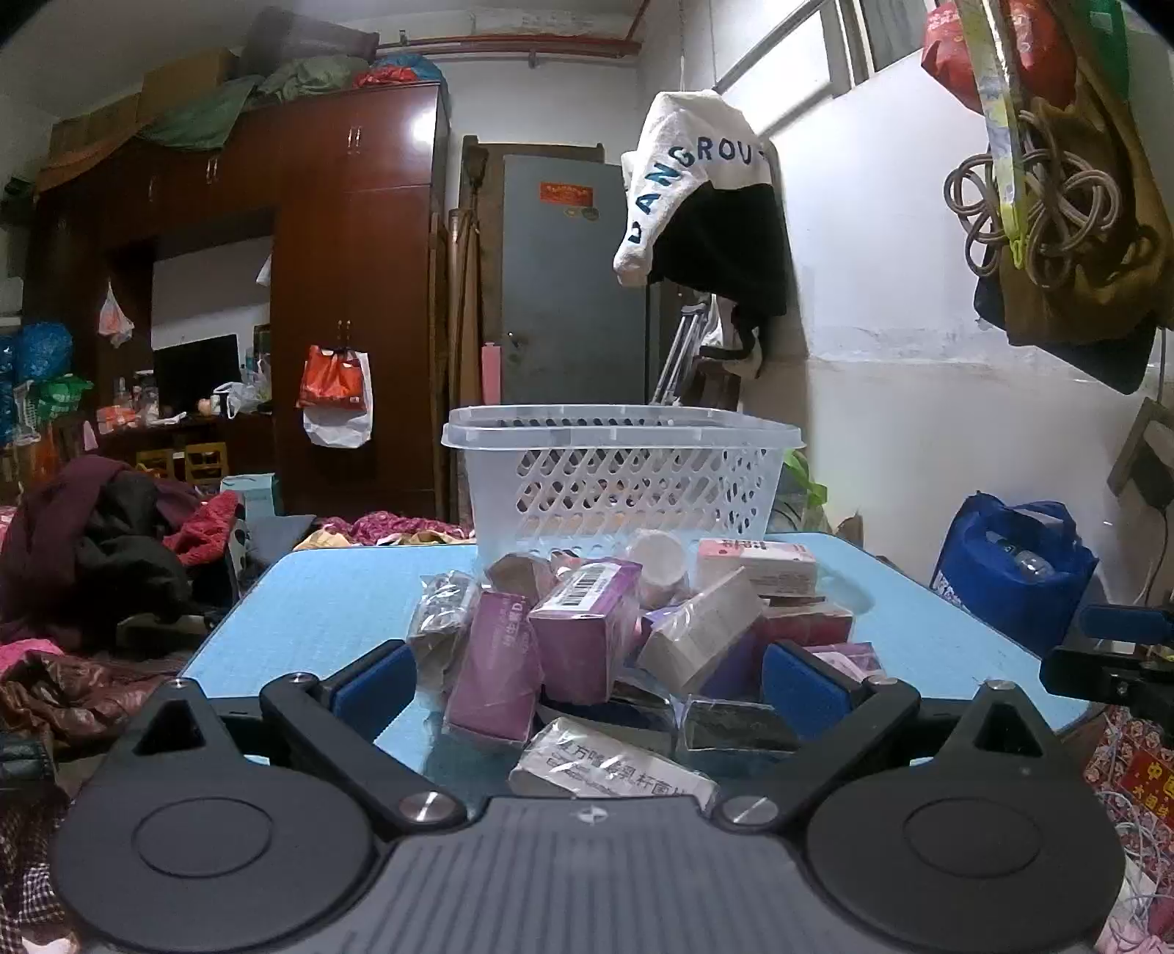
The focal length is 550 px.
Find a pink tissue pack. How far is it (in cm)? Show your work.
Position in the image: (495, 693)
Edge pixels: (463, 658), (542, 678)
Size in the image = √((542 - 463)² + (678 - 658)²) = 81 px
Real size ≈ 3.5 cm
Distance from the camera = focal length · real size / size in the image = 550 · 3.5 / 81 = 23.8 cm
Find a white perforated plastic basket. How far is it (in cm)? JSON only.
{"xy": [580, 478], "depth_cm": 38.8}
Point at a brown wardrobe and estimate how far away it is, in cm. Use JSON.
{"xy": [340, 177], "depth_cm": 196.2}
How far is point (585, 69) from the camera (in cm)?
238.7
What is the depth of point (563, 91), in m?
2.423
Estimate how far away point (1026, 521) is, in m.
0.632
